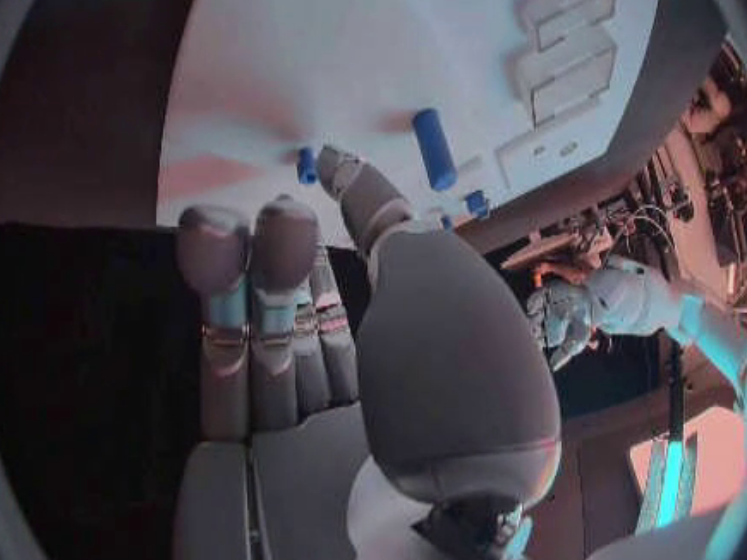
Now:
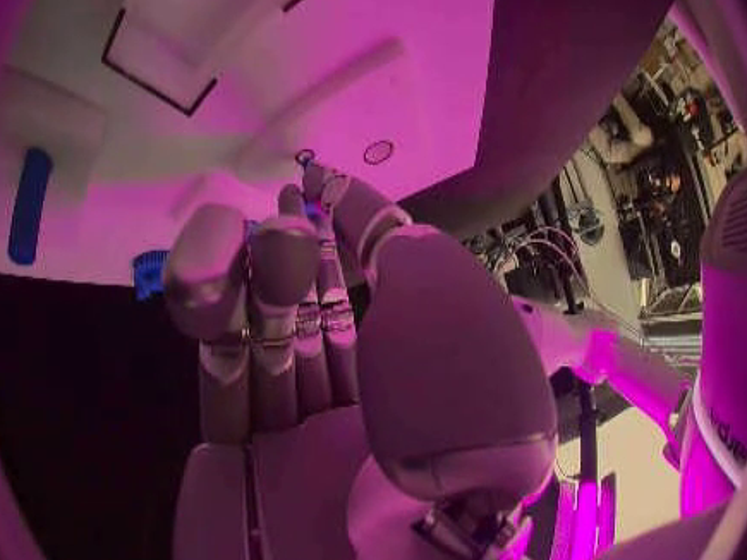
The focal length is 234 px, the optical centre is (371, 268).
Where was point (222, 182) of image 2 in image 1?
[485, 160]
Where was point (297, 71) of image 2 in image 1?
[557, 105]
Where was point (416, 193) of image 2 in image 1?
[565, 173]
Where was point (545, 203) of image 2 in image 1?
[642, 180]
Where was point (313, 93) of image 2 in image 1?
[557, 116]
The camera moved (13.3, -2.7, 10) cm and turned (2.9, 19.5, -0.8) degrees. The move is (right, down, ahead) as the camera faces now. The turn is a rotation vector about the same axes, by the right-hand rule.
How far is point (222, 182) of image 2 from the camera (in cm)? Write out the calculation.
Match in image 1: (485, 160)
Lens distortion: too large to triangulate
Depth ~ 12.9 cm
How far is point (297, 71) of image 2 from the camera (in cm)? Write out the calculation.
Match in image 1: (557, 105)
Lens distortion: too large to triangulate
Depth ~ 8.8 cm
